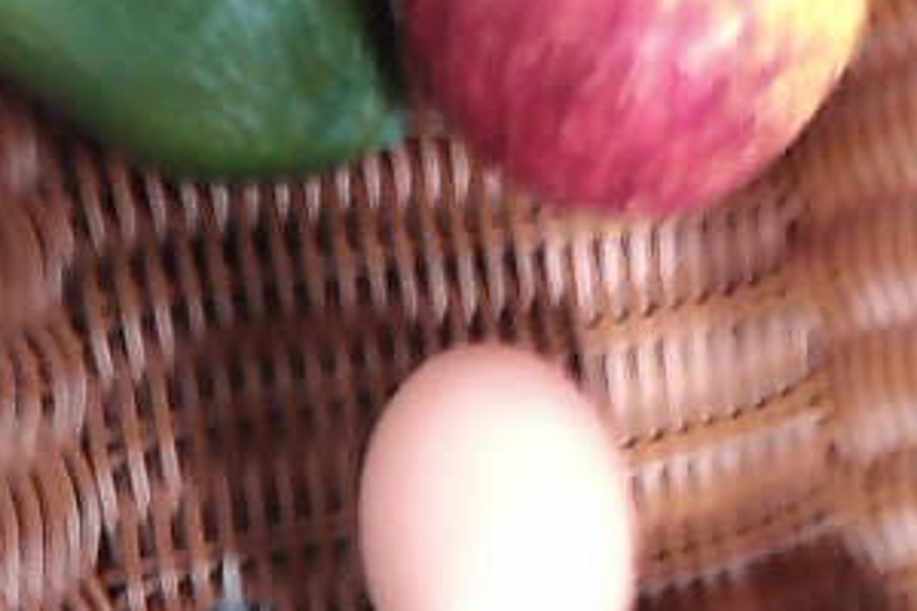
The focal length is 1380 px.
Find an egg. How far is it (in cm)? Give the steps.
Location: (499, 526)
Edges: (359, 533), (634, 533)
Span in the image = 634 − 359 = 275 px
True span ≈ 4.3 cm
Distance = focal length × true span / span in the image = 1380 × 4.3 / 275 = 21.6 cm
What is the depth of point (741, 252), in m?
0.260
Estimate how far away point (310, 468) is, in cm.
24.5
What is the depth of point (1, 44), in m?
0.197
